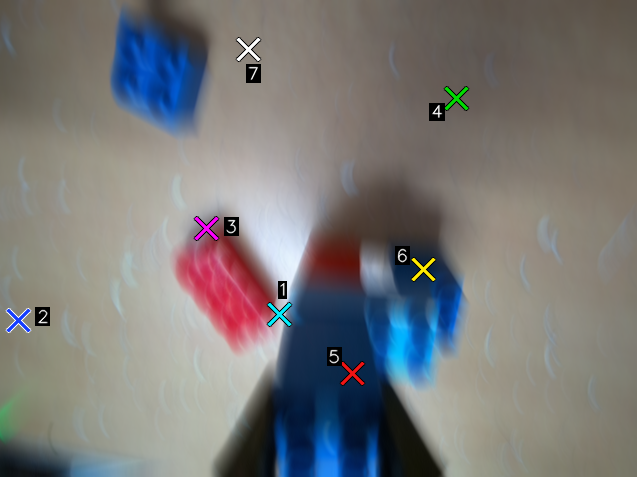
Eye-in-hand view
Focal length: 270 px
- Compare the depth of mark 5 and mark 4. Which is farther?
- mark 4
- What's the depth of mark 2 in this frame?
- 21 centimeters
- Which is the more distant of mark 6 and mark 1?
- mark 1
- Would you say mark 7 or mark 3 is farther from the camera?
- mark 3
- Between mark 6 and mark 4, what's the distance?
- 8 centimeters
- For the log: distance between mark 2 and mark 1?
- 21 centimeters
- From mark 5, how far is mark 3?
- 13 centimeters
